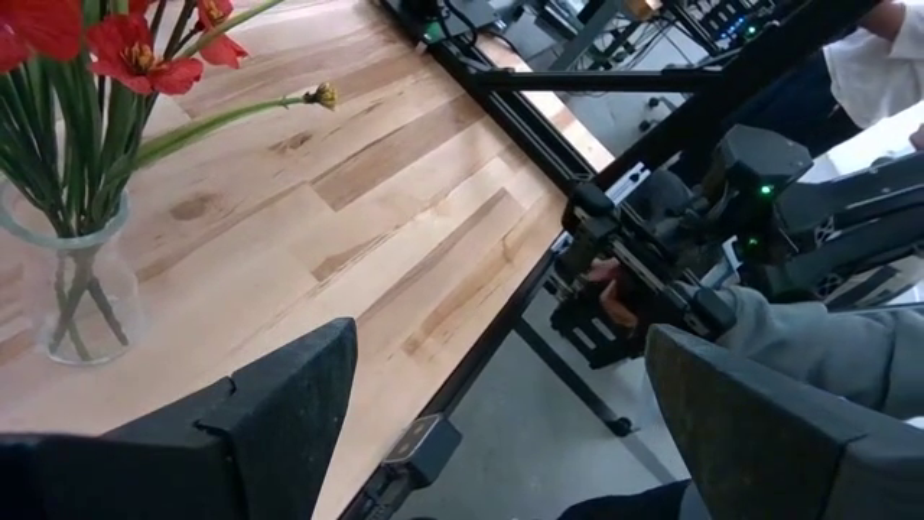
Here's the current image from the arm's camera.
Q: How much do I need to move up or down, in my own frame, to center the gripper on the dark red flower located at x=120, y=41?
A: Up 7.1 centimeters
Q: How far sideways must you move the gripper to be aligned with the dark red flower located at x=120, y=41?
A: Left 11.5 centimeters
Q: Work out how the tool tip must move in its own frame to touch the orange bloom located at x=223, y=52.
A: Left 10.0 centimeters; up 7.0 centimeters; forward 9.1 centimeters
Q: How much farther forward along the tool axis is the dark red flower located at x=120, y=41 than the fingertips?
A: 5.9 centimeters
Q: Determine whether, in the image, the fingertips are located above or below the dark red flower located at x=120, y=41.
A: Below
